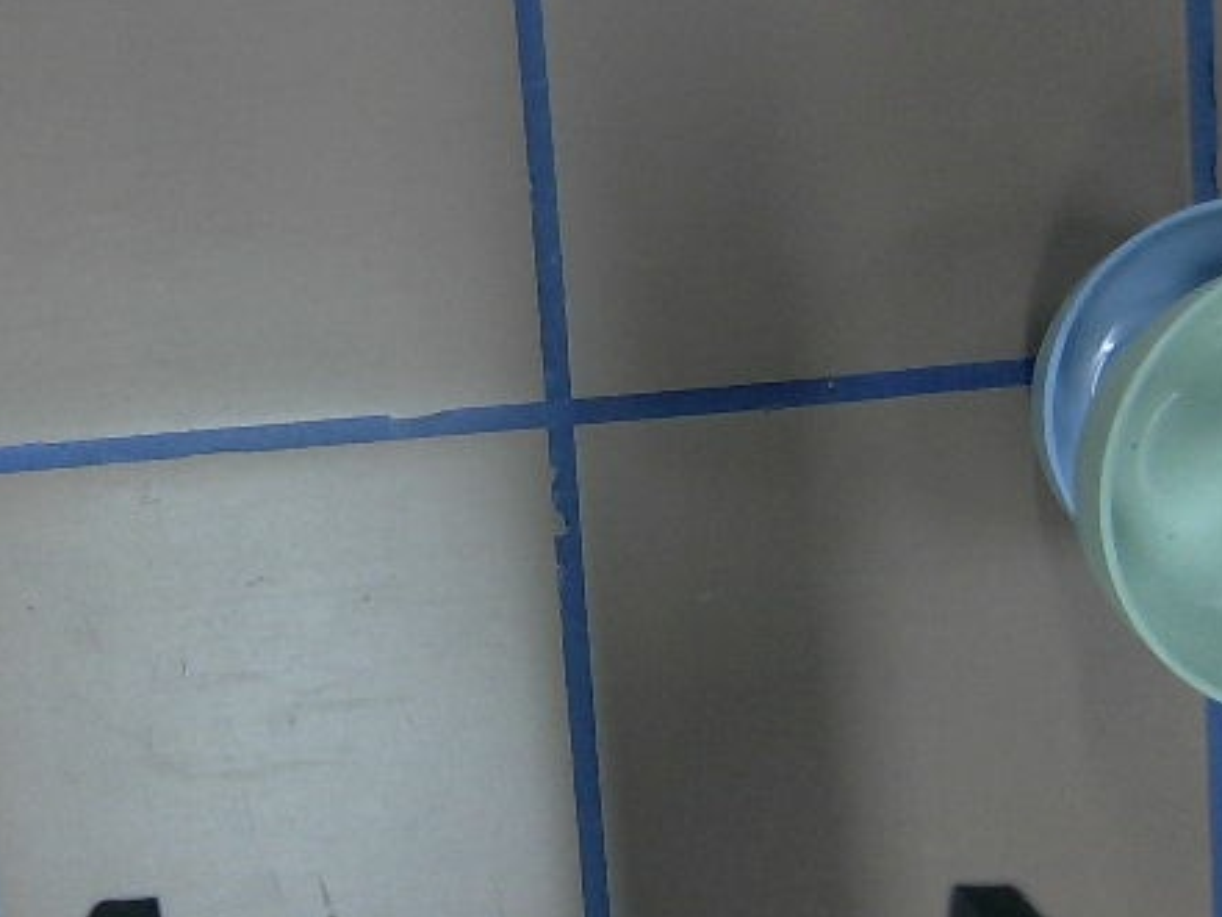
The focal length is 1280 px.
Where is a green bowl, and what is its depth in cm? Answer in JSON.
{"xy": [1201, 475], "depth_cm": 46.4}
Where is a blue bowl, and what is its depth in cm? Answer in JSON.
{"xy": [1206, 239], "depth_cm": 43.0}
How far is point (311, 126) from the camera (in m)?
0.48
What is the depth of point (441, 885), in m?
0.50
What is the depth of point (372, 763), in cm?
49.7
